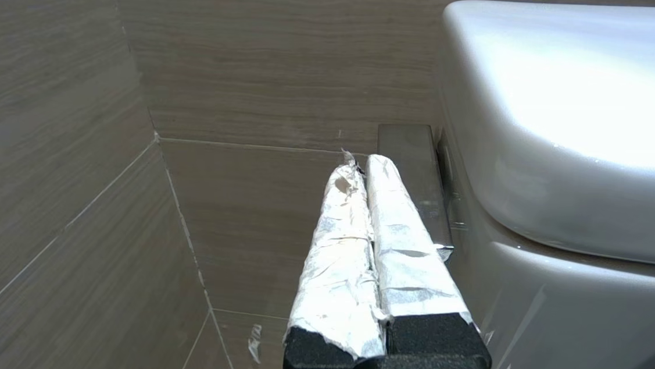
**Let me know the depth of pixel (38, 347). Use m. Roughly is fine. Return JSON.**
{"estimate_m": 0.30}

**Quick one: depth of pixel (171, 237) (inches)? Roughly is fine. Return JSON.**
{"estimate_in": 18}

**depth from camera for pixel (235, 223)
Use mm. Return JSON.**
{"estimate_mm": 448}

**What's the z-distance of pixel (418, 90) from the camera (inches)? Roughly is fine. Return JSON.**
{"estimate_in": 13}

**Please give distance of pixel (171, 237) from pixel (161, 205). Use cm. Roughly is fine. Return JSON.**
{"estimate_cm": 5}

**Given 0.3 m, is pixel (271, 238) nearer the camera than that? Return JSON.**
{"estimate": false}

